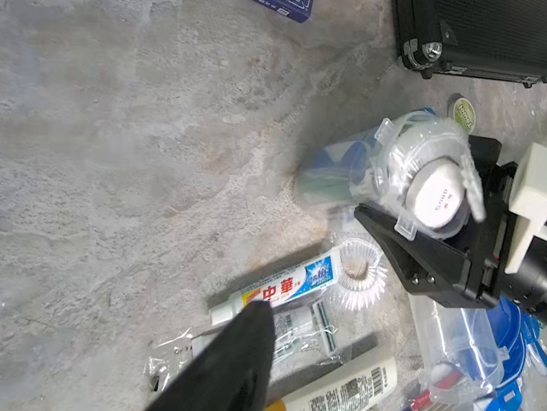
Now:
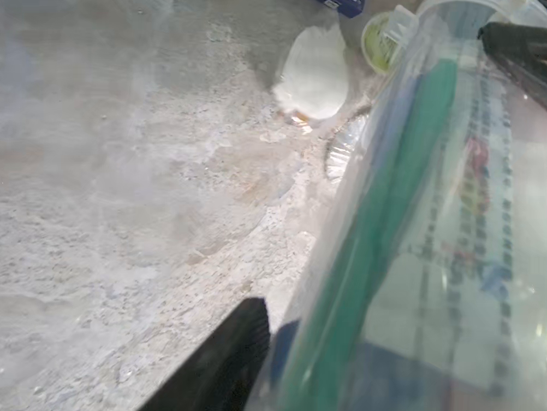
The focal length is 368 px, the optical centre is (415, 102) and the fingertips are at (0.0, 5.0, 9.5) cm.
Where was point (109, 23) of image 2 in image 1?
[99, 29]
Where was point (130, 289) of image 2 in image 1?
[118, 234]
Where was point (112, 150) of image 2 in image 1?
[102, 126]
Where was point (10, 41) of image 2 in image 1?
[23, 43]
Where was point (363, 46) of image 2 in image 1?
[312, 45]
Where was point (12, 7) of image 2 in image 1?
[24, 17]
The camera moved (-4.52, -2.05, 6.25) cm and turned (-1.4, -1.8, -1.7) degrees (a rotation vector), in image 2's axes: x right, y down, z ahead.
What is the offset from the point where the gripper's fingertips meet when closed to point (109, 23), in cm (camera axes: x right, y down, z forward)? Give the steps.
Same point in image 1: (99, 29)
Lens distortion: small
Without the rotation = (99, 29) rotated by (1.4, 1.8, 1.7) degrees = (119, 13)
Parallax in x = 119 - 109 = 10 px
Pixels from centre = 119 - 415 = -296 px
Depth = (focal length · move right - pixels from centre · move ahead) / parallax = (368 · (-4.52) - (-296) · 6.25) / 10 = (-1663.36 - (-1850)) / 10 = 186.64 / 10 = 18.7 cm
Right of the camera ≈ -15.6 cm
Down from the camera ≈ -3.7 cm
From the fingertips = (right, down, depth) - fingertips = (-15.6, -3.7, 18.7) - (0.0, 5.0, 9.5) = (-15.6, -8.7, 9.2) cm
Between the fingers? no
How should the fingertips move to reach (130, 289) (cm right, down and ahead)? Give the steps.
Same point in image 1: (118, 234)
Lens distortion: small
Without the rotation = (118, 234) rotated by (1.4, 1.8, 1.7) degrees = (135, 212)
Parallax in y = 212 - 289 = -77 px
Pixels from centre = 212 - 102 = 110 px
Depth = (focal length · move down - pixels from centre · move ahead) / parallax = (368 · (-2.05) - 110 · 6.25) / (-77) = (-754.4 - 687.5) / (-77) = -1441.9 / (-77) = 18.7 cm
Right of the camera ≈ -14.6 cm
Down from the camera ≈ 8.9 cm
From the fingertips = (right, down, depth) - fingertips = (-14.6, 8.9, 18.7) - (0.0, 5.0, 9.5) = (-14.6, 3.9, 9.2) cm
Between the fingers? no
